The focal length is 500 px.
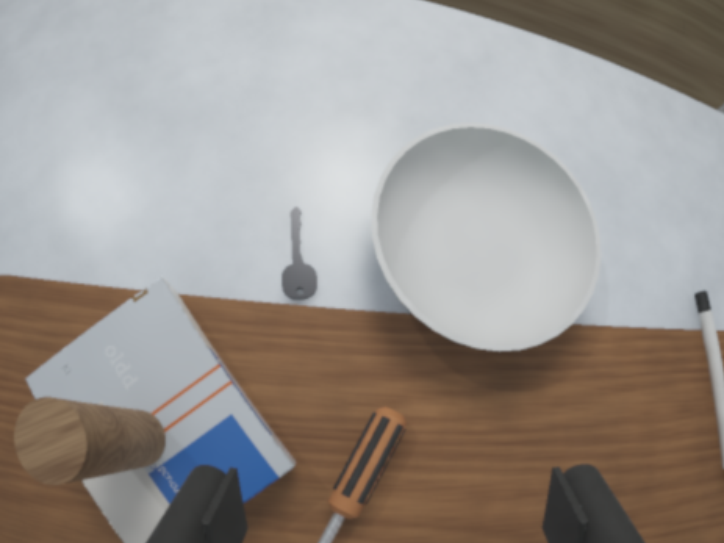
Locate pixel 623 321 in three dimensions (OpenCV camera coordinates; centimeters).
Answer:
(16.4, 3.2, 28.5)

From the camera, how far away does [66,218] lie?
26.9 centimetres

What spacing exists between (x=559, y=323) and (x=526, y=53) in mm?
217

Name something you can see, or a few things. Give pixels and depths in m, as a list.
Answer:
- key [297, 269]: 0.271 m
- bowl [485, 237]: 0.286 m
- screwdriver [363, 470]: 0.228 m
- pen [718, 387]: 0.268 m
- box [172, 388]: 0.218 m
- cylinder [85, 440]: 0.128 m

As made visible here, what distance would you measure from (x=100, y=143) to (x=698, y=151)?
44.6 centimetres

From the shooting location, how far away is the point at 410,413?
25.6 cm

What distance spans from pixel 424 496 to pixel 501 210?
0.560ft

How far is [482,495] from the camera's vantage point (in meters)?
0.24

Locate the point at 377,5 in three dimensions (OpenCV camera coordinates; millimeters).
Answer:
(9, -200, 341)

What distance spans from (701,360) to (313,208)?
274mm

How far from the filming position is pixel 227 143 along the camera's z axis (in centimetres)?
29.3

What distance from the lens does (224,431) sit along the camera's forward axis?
21.6 centimetres

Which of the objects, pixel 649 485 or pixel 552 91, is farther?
pixel 552 91

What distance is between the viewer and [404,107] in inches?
12.37

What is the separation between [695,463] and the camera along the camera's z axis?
260 mm

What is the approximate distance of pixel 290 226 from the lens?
281 millimetres
